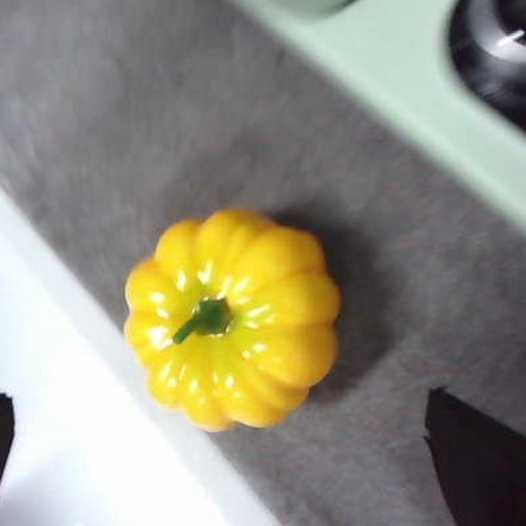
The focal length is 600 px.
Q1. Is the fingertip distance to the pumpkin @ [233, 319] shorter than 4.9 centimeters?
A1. No

